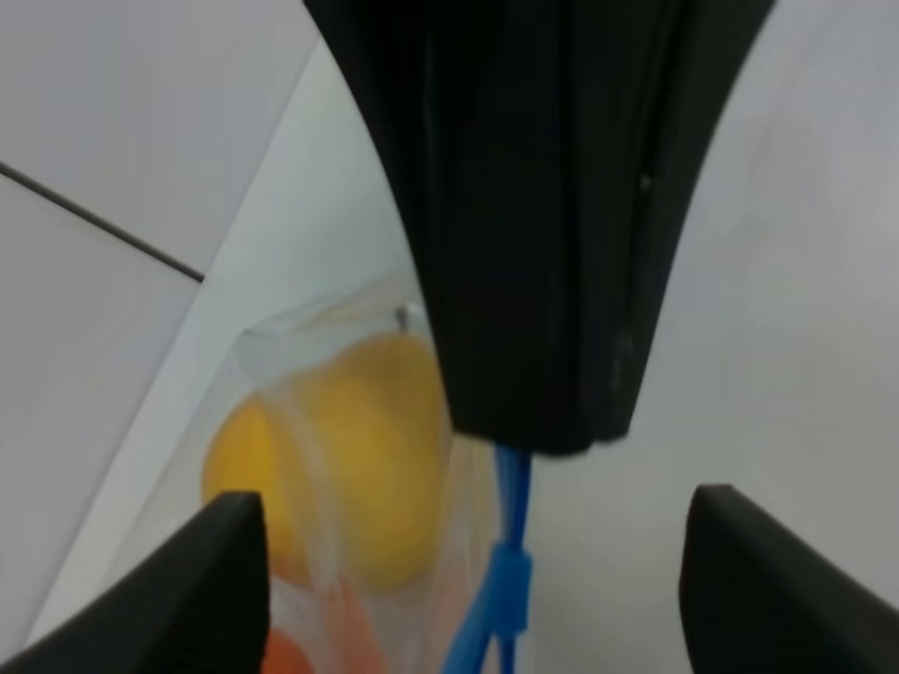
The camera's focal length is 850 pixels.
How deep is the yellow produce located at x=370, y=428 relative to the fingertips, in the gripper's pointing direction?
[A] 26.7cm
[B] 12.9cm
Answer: B
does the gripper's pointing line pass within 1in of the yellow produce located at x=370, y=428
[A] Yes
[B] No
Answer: B
